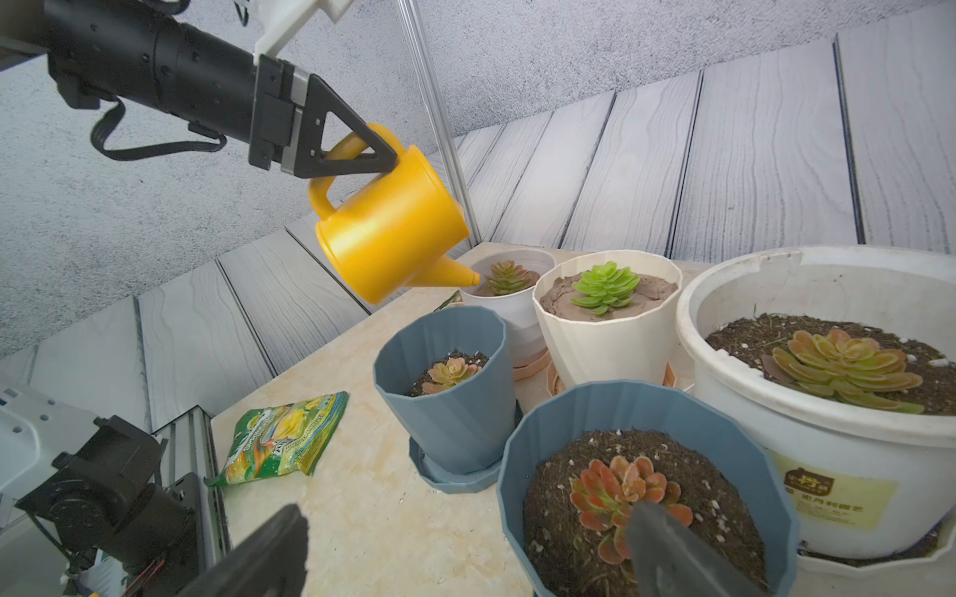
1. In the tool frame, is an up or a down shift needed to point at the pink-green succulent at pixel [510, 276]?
down
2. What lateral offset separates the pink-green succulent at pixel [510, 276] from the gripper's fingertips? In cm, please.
4.5 cm to the right
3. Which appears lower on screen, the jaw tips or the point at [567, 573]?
the point at [567, 573]
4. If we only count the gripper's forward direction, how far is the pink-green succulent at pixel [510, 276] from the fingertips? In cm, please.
~33.1 cm
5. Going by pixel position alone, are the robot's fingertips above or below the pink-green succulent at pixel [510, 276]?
below
